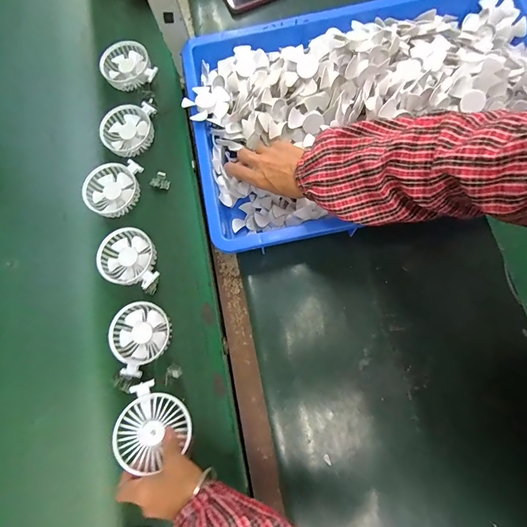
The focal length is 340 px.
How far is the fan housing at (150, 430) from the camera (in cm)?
42.2
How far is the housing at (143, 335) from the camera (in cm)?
51.1
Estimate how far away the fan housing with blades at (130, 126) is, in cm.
60.1
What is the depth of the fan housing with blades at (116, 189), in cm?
57.3
